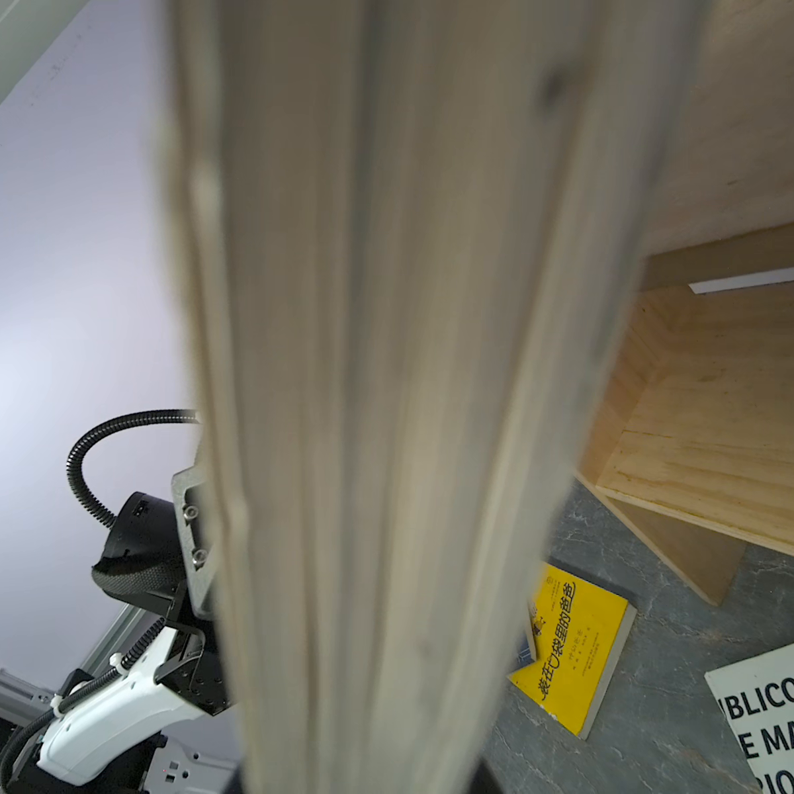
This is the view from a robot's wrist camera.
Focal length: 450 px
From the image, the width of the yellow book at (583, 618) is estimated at 92 mm.
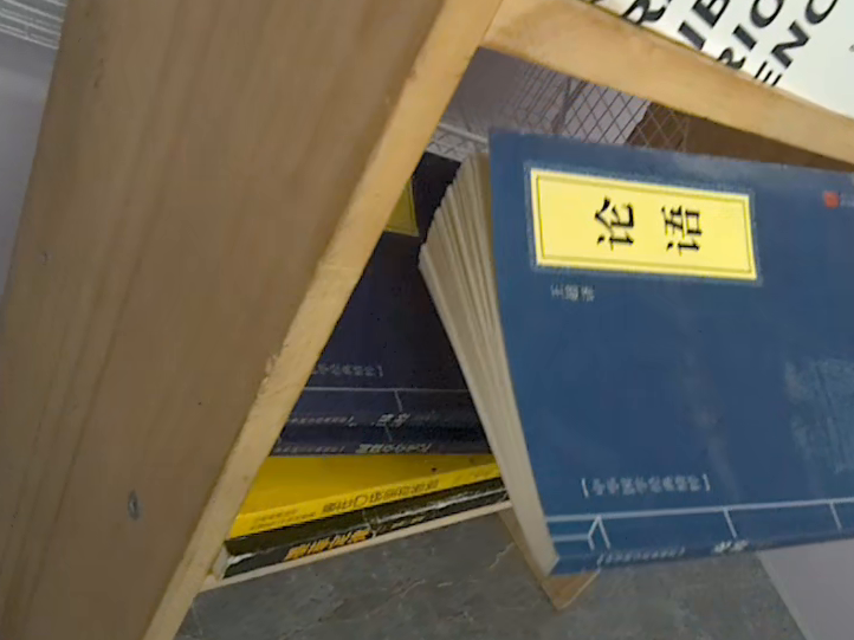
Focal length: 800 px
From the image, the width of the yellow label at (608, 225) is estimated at 30 mm.
